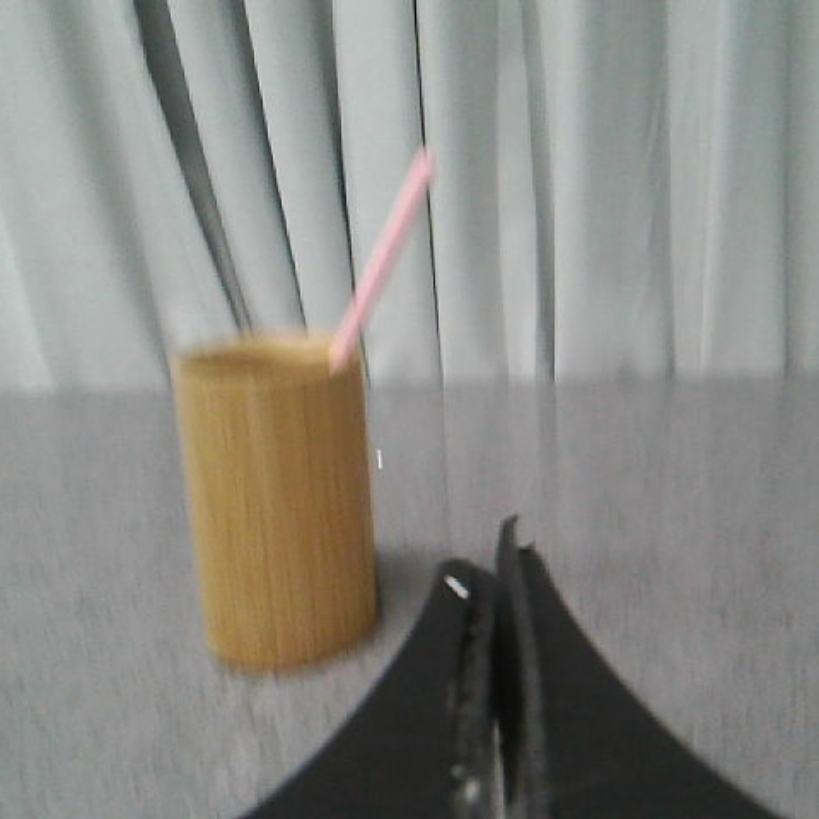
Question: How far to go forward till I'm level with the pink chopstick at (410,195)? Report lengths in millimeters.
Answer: 248 millimeters.

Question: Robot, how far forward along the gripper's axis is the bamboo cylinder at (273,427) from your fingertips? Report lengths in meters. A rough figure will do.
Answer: 0.22 meters.

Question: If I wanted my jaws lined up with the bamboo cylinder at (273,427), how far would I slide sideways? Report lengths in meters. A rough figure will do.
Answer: 0.09 meters left.

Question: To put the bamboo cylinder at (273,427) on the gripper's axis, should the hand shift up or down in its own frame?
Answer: Down.

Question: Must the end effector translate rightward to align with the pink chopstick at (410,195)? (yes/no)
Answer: No.

